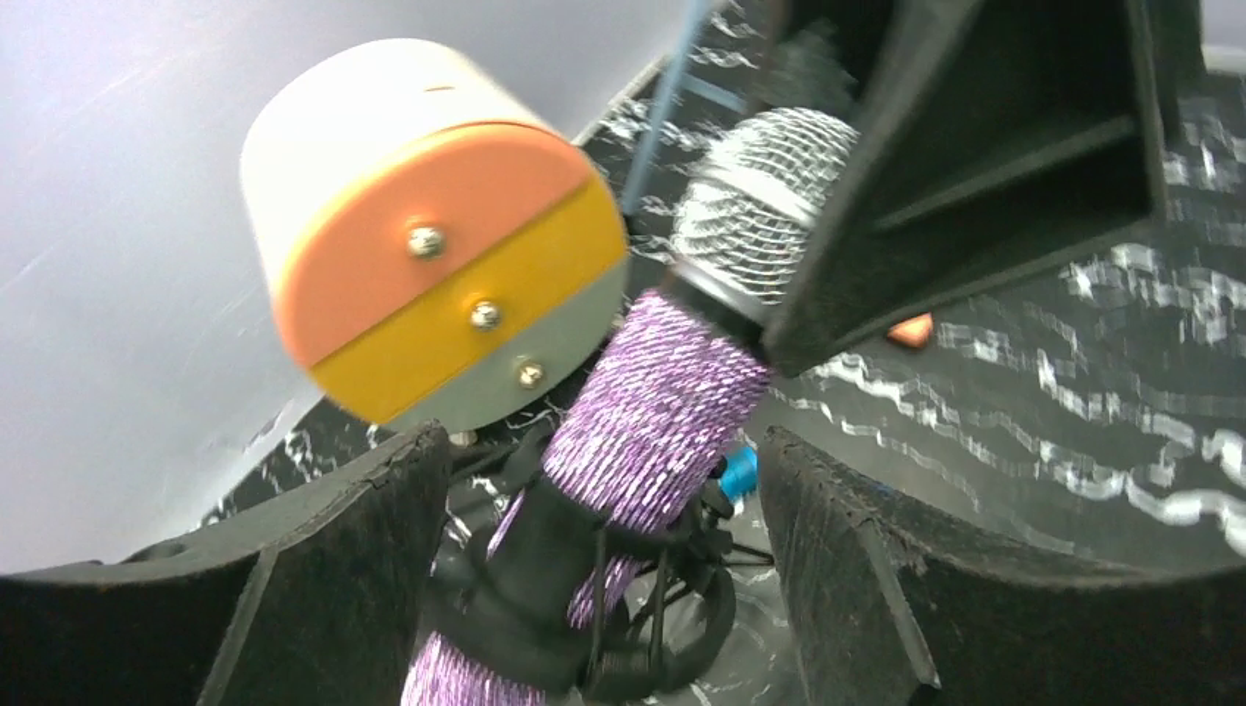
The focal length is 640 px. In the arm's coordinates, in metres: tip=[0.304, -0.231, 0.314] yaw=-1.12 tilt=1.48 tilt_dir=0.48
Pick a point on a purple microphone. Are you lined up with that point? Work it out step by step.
Purple microphone: at (676, 383)
Spot straight below the gripper: (603, 438)
Error right in the image ~ 0.020 m
Error up in the image ~ 0.008 m
Image right, in the arm's axes = (cos(yaw), sin(yaw)) = (cos(-1.12), sin(-1.12)) = (0.436, -0.900)
Image up, in the arm's axes = (-sin(yaw), cos(yaw)) = (0.900, 0.436)
Move = error right * image right + error up * image up = 0.020 * (0.436, -0.900) + 0.008 * (0.900, 0.436) = (0.016, -0.015) m
Target = tip + move = (0.304, -0.231) + (0.016, -0.015) = (0.320, -0.246) m
Distance to move = sqrt(0.016**2 + (-0.015)**2) = 0.022 m
Lined up (within 0.02 m)? 0.022 >= 0.02, so no
